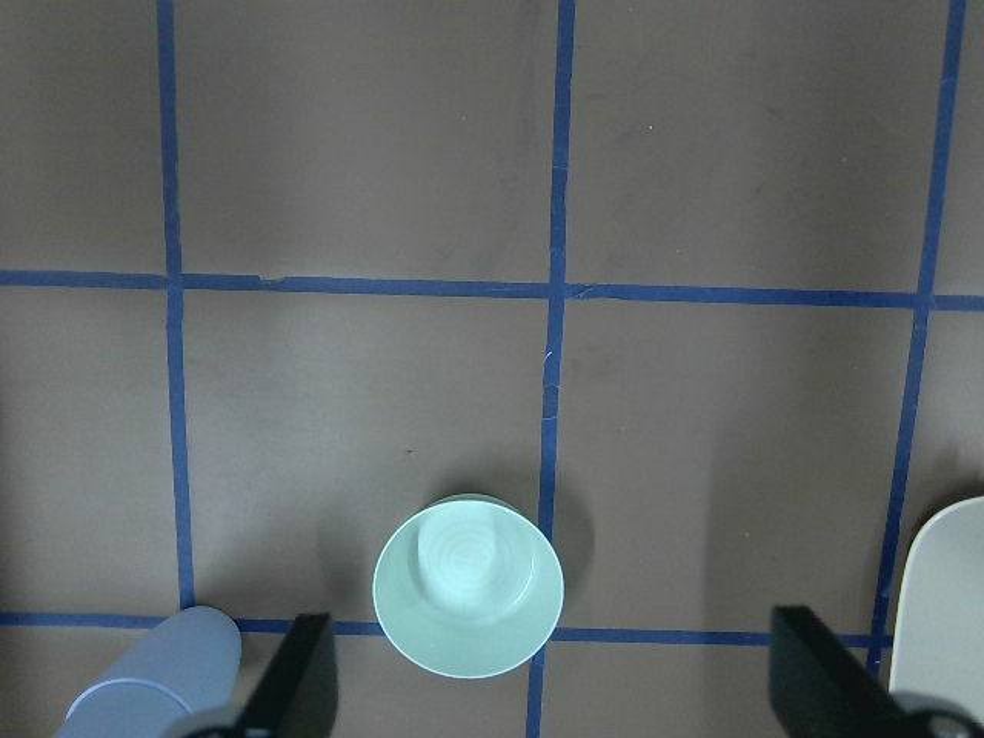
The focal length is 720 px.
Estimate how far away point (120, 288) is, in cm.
45.8
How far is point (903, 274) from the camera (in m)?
0.456
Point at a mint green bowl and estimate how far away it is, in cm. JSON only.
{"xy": [469, 577], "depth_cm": 48.8}
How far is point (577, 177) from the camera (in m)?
0.446
